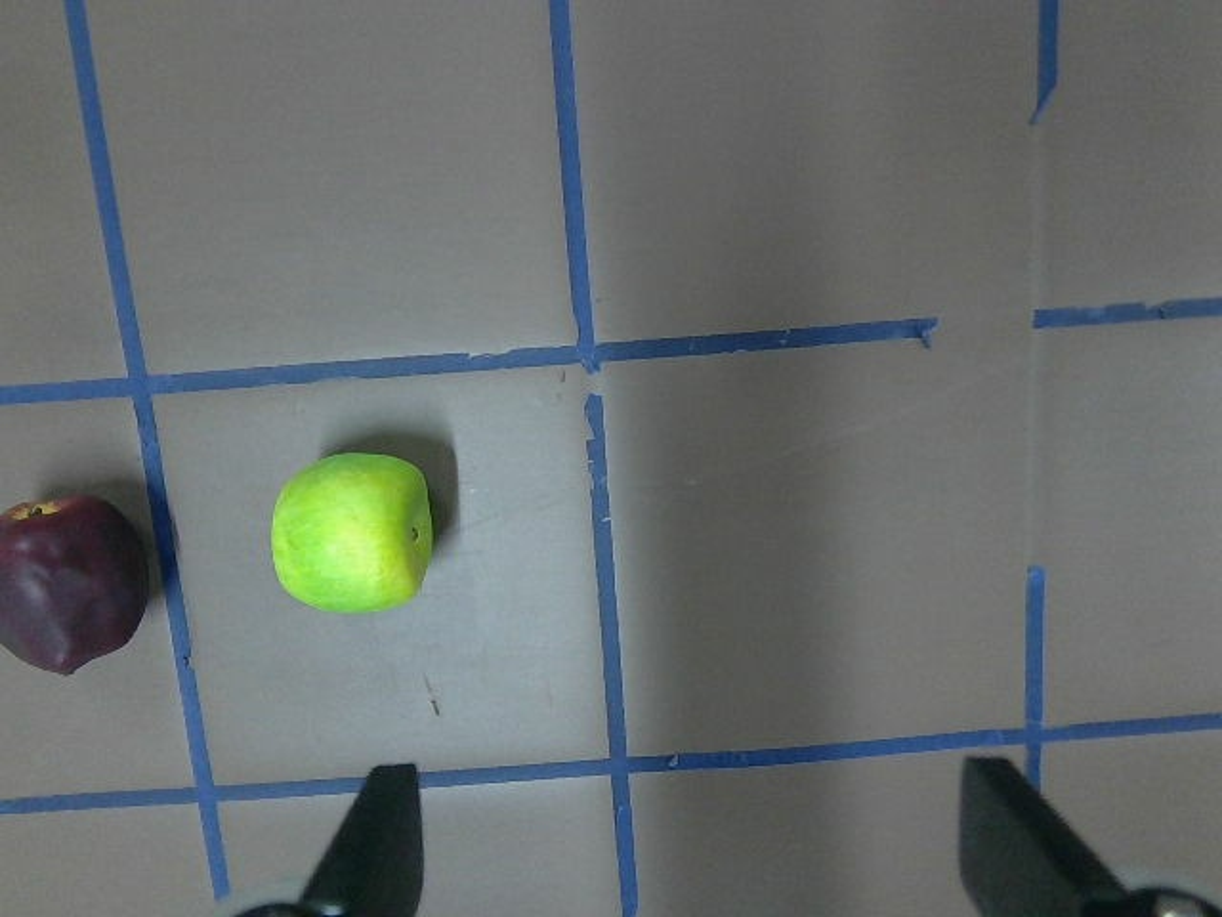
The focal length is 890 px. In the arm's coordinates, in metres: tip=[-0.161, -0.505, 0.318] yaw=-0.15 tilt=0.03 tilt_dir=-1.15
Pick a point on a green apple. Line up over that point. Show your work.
Green apple: pixel (350, 516)
Going straight down, the gripper lands at: (633, 485)
Gap right in the image ≈ -0.133 m
Gap up in the image ≈ -0.001 m
Image right, in the arm's axes = (cos(yaw), sin(yaw)) = (cos(-0.15), sin(-0.15)) = (0.989, -0.149)
Image up, in the arm's axes = (-sin(yaw), cos(yaw)) = (0.149, 0.989)
Move = gap right × image right + gap up × image up = -0.133 × (0.989, -0.149) + (-0.001) × (0.149, 0.989) = (-0.132, 0.019) m
Target = tip + move = (-0.161, -0.505) + (-0.132, 0.019) = (-0.293, -0.486) m
Length of the move = √((-0.132)² + 0.019²) = 0.133 m
Already lined up (within 0.02 m)? 0.133 ≥ 0.02, so no
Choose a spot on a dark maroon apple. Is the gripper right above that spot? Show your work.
Dark maroon apple: pixel (73, 564)
Going straight down, the gripper lands at: (633, 485)
Gap right in the image ≈ -0.274 m
Gap up in the image ≈ -0.024 m
Image right, in the arm's axes = (cos(yaw), sin(yaw)) = (cos(-0.15), sin(-0.15)) = (0.989, -0.149)
Image up, in the arm's axes = (-sin(yaw), cos(yaw)) = (0.149, 0.989)
Move = gap right × image right + gap up × image up = -0.274 × (0.989, -0.149) + (-0.024) × (0.149, 0.989) = (-0.275, 0.017) m
Target = tip + move = (-0.161, -0.505) + (-0.275, 0.017) = (-0.436, -0.488) m
Length of the move = √((-0.275)² + 0.017²) = 0.276 m
Lined up (within 0.02 m)? 0.276 ≥ 0.02, so no
